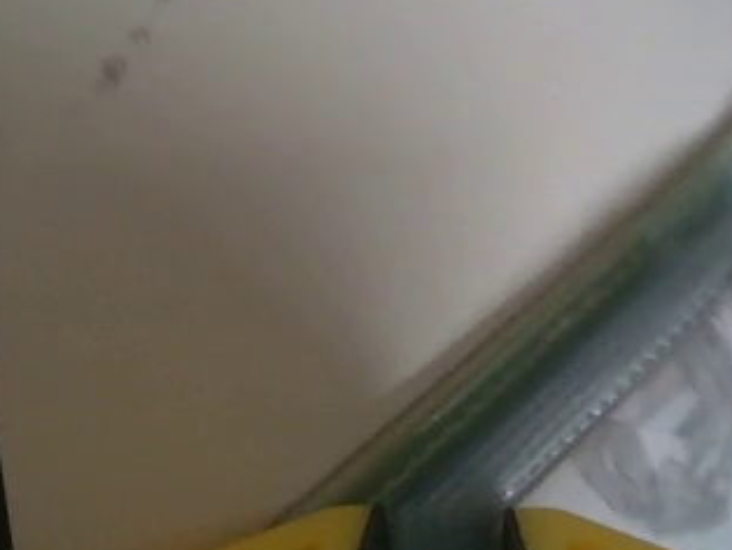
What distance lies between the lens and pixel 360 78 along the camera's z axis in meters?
0.09

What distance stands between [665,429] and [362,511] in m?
0.05

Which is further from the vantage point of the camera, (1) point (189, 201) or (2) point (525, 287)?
(2) point (525, 287)

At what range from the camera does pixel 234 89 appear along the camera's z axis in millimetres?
84

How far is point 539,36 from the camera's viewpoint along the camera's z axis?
100mm

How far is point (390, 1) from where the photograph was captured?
91 mm

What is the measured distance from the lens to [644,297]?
0.11m

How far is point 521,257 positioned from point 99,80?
1.95 inches

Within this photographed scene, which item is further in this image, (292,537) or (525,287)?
(525,287)

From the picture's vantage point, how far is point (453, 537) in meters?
0.10

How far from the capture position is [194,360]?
0.09m

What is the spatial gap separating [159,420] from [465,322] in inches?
1.35

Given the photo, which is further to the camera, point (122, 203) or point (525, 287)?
point (525, 287)

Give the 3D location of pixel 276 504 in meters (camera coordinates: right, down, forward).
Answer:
(-0.009, 0.023, 0.094)

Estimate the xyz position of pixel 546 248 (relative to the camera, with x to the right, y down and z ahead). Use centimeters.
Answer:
(2.1, -0.3, 10.6)

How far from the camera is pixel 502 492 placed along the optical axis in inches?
4.06

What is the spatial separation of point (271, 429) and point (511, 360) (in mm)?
29

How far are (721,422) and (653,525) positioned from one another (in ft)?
0.06

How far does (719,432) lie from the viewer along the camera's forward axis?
12.0 centimetres

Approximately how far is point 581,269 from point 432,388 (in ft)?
0.08

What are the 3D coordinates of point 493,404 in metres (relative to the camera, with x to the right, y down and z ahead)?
(0.014, 0.014, 0.102)
